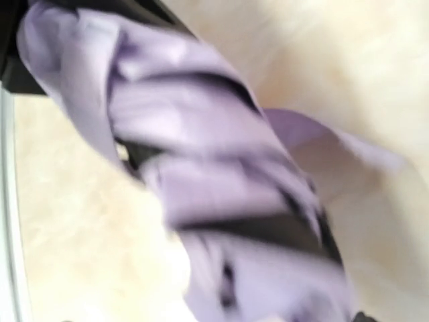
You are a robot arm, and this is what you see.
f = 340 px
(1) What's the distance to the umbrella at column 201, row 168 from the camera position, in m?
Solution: 0.099 meters.
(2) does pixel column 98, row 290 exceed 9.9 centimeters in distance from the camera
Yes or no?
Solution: Yes.
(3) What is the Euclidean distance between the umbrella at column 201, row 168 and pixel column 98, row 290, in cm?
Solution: 16.1 centimeters.
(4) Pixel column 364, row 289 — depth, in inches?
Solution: 6.4 inches.
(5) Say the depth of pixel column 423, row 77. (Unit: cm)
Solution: 16.9 centimeters.
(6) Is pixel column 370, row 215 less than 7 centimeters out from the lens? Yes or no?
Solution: No.
